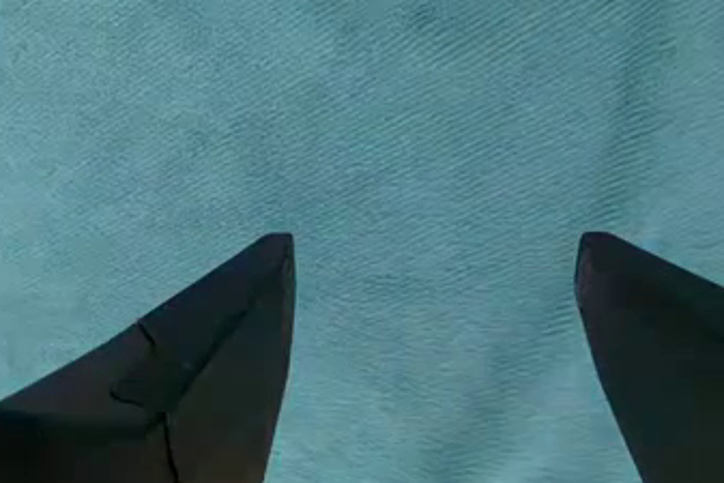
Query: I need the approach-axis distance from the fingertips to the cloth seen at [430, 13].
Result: ~4.3 cm
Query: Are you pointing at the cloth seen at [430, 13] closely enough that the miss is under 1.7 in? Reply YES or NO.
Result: YES
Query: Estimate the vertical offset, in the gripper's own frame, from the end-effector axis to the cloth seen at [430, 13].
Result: up: 3.2 cm
